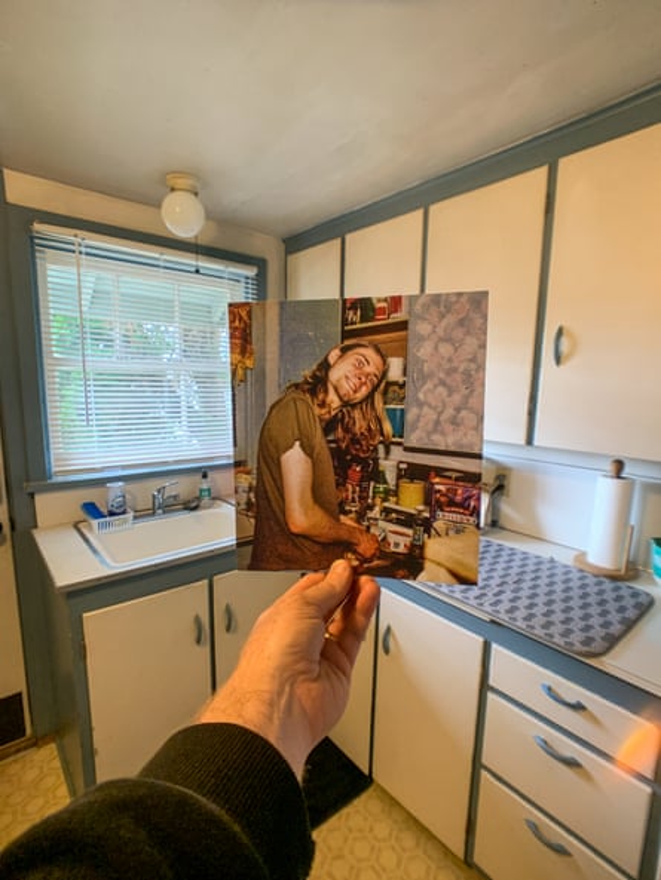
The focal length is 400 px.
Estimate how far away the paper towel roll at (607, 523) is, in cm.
126.1
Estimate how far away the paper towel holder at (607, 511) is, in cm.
126.9
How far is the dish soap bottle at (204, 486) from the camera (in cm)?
197.2
